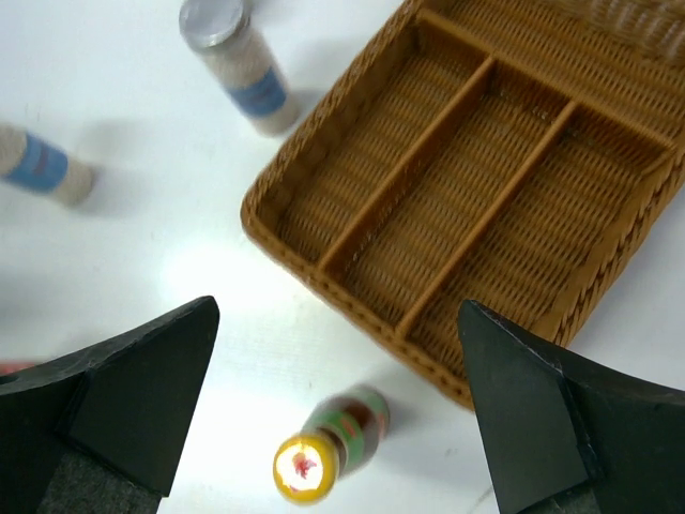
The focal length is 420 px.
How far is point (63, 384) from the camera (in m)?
0.074
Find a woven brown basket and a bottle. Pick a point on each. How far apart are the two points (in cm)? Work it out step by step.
Woven brown basket: pixel (490, 157), depth: about 41.2 cm
Bottle: pixel (217, 29), depth: about 33.1 cm
Difference in the image plane: about 25.7 cm
Depth difference = 41.2 - 33.1 = 8.1 cm
Straight-line distance = sqrt(difference in the image plane^2 + depth difference^2) = sqrt(25.7^2 + 8.1^2) = 26.9 cm
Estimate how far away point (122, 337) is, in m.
0.104
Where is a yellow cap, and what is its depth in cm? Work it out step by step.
Pixel: (305, 460)
Edge pixels: (273, 469), (338, 469)
Size in the image = 338 - 273 = 65 px
True size: about 3.3 cm
Distance = focal length * true size / size in the image = 420 * 3.3 / 65 = 21.3 cm
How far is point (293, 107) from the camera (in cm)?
45.2
